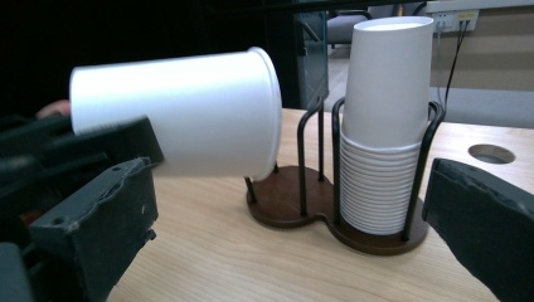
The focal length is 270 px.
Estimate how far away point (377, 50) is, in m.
0.192
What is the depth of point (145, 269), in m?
0.285
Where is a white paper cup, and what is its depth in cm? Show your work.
Location: (207, 97)
Edges: (72, 113), (280, 113)
Size in pixels = 280 - 72 = 208 px
Physical size: about 9.3 cm
Distance = focal length * physical size / size in pixels = 270 * 9.3 / 208 = 12.1 cm
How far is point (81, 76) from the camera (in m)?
0.125
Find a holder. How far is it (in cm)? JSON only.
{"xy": [291, 199], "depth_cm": 32.9}
